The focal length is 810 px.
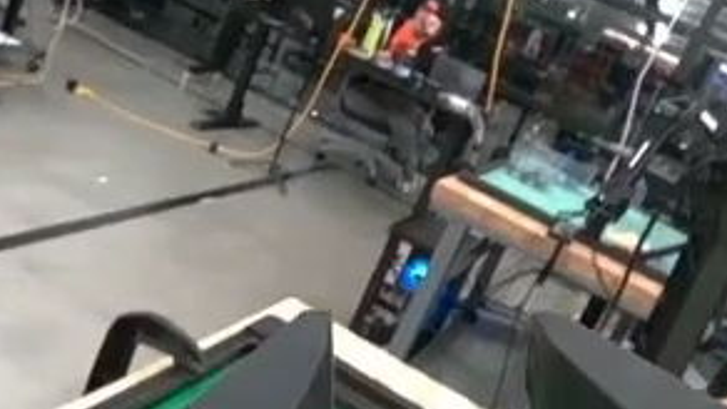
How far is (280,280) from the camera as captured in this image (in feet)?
10.313

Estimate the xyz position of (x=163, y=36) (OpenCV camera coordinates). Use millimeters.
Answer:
(-1400, -1173, 5615)

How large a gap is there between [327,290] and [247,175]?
112.4 centimetres

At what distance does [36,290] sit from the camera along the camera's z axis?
93.72 inches

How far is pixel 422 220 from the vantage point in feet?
10.021

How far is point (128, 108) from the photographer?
14.428ft

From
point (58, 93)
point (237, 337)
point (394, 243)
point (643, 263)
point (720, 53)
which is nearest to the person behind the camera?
point (237, 337)

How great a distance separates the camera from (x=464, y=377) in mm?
2666

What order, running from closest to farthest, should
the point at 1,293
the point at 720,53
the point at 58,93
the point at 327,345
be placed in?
1. the point at 327,345
2. the point at 1,293
3. the point at 58,93
4. the point at 720,53

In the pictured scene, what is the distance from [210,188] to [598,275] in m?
2.244

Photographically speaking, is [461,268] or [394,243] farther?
[394,243]

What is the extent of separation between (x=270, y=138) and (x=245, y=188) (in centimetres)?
97.4

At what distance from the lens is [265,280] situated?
10.138 feet

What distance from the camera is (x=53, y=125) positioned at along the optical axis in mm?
3707

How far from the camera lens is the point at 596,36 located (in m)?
4.771

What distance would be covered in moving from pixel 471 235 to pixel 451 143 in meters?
1.907

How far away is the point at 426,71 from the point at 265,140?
1132 mm

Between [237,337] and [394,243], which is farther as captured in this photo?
[394,243]

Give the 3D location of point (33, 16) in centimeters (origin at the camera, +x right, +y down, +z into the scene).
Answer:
(-206.8, -117.8, 502.1)

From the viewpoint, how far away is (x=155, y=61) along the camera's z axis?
5363 millimetres

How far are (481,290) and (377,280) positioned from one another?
0.443m

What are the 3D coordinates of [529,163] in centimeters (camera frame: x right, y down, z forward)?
(53.7, -13.4, 263.1)

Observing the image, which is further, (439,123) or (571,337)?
(439,123)
